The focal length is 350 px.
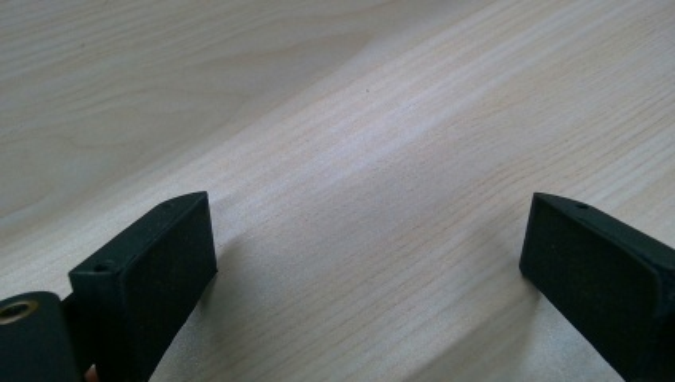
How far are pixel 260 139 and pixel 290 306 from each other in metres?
0.072

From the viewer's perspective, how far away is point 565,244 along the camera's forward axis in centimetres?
8.4

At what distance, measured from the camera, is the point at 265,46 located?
6.94 inches

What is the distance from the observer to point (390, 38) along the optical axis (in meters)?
0.177

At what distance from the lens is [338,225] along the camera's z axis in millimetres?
131

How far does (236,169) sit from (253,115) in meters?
0.029

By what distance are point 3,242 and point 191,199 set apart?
0.324ft

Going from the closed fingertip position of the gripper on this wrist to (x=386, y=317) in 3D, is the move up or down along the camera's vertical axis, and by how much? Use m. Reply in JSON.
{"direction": "down", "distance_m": 0.035}

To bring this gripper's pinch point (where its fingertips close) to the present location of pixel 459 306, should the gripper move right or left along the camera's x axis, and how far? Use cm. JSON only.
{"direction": "right", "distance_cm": 3.2}

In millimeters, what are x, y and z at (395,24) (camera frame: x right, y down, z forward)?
(31, -88, 182)

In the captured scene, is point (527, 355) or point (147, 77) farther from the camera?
point (147, 77)

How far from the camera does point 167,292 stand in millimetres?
75

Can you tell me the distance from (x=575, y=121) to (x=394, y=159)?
8.5 cm

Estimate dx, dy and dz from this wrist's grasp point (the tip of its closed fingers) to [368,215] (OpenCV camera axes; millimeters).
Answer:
(2, 2, 20)

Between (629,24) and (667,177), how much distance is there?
0.094m

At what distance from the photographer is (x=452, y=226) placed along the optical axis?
131 millimetres

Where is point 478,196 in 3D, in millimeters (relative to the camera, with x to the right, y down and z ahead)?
(56, 2, 137)

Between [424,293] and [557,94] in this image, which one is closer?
[424,293]

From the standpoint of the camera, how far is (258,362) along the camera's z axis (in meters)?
0.110

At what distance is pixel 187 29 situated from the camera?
183mm

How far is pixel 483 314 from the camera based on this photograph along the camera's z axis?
0.116m

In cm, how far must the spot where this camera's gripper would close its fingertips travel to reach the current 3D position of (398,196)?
2.8

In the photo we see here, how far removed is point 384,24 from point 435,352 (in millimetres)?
157

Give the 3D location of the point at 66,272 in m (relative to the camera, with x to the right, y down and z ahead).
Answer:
(-0.099, 0.030, 0.125)

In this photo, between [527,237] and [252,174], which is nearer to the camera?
[527,237]
